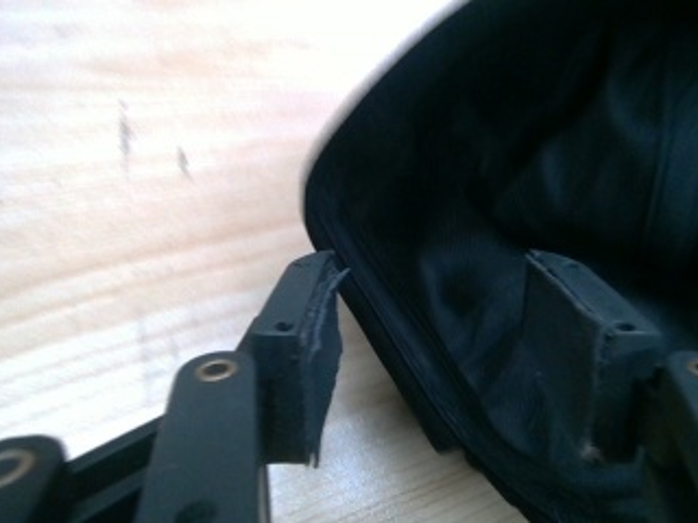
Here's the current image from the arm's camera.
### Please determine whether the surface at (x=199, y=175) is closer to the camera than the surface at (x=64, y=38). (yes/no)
yes

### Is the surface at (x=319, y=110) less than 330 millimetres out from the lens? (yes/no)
yes

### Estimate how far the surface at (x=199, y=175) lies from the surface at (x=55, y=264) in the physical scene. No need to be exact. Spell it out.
fifty-eight millimetres

